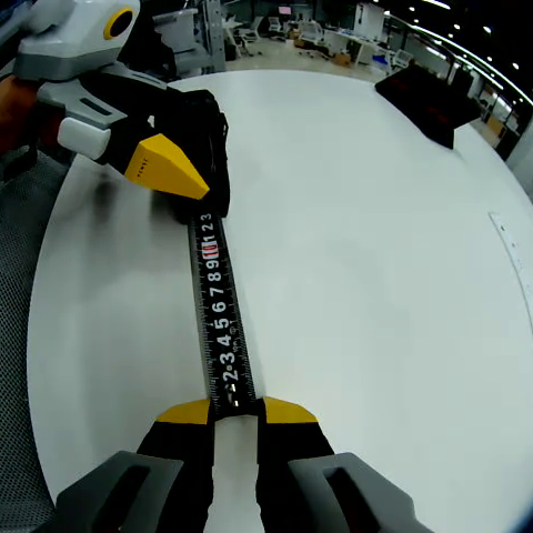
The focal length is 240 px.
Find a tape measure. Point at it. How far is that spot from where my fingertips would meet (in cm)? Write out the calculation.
Where the fingertips would meet: pixel (244, 389), depth ≈ 12.5 cm
Tape measure: pixel (230, 383), depth ≈ 11.1 cm
Ahead = object depth - fingertip depth = 11.1 - 12.5 = -1.4 cm
Right of the fingertips ≈ -0.8 cm
Down from the fingertips ≈ -1.1 cm
Straight-line distance = √(ahead² + right² + down²) = √((-1.4)² + (-0.8)² + (-1.1)²) = 2.0 cm
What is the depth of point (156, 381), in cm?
13.0
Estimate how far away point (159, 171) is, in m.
0.123
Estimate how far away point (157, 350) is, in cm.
13.7
